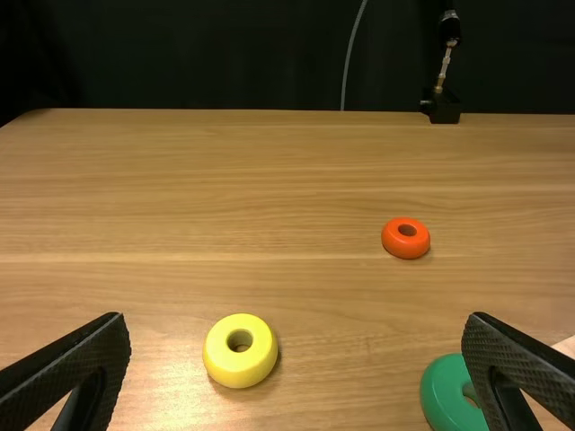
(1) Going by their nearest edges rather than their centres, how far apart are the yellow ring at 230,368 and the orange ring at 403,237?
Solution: 5.4 inches
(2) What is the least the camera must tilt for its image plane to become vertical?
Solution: 38 deg
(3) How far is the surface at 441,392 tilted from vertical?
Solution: 79 deg
